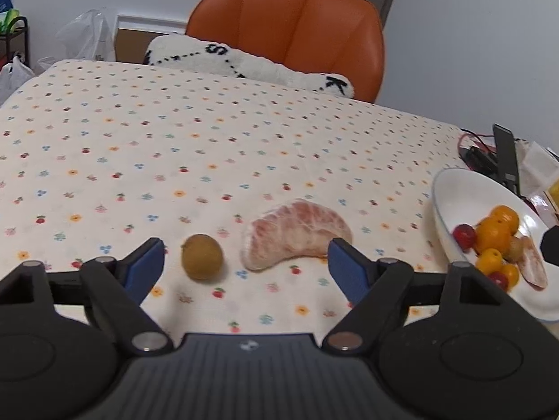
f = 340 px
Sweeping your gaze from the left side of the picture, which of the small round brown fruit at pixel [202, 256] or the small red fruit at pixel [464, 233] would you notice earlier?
the small round brown fruit
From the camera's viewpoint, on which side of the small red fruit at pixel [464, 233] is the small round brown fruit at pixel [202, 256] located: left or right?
left
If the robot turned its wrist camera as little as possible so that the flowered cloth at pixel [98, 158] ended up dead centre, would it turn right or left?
left
